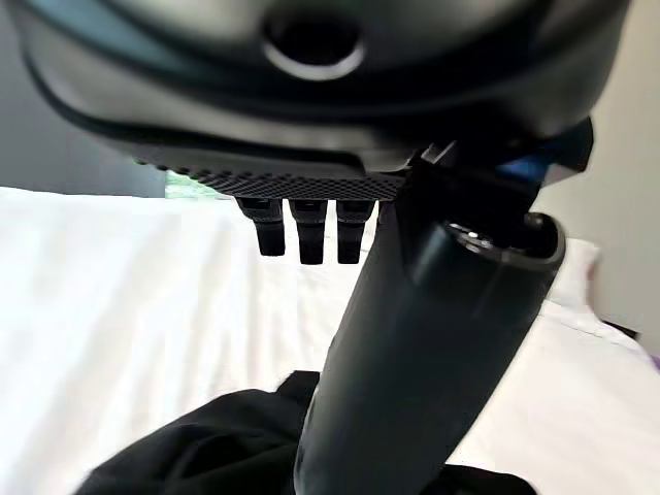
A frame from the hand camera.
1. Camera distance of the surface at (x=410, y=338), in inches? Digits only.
2.5
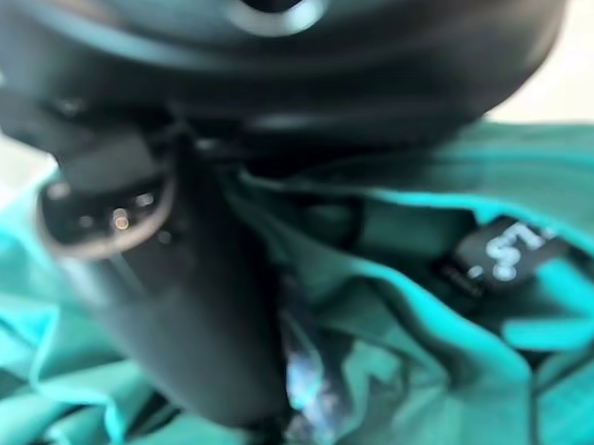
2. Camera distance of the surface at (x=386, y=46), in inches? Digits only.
1.9
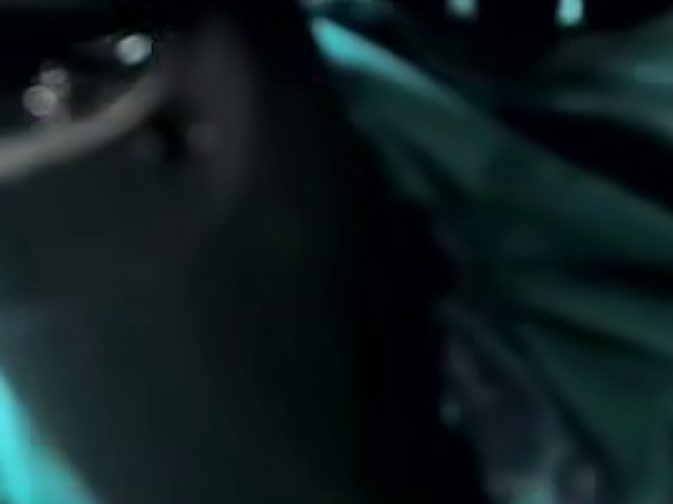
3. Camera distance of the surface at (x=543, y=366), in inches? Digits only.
2.9
